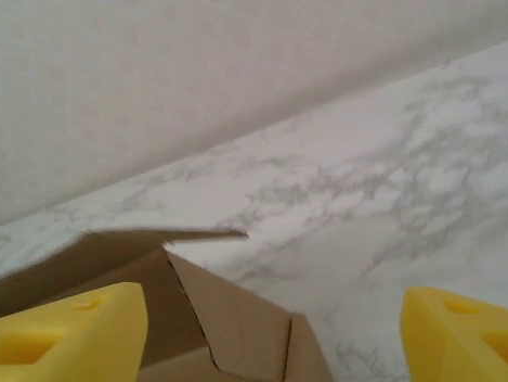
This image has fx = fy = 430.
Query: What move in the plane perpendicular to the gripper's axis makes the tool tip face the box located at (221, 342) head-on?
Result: Left 2.2 cm and down 8.1 cm.
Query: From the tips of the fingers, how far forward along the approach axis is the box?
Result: About 5.9 cm.
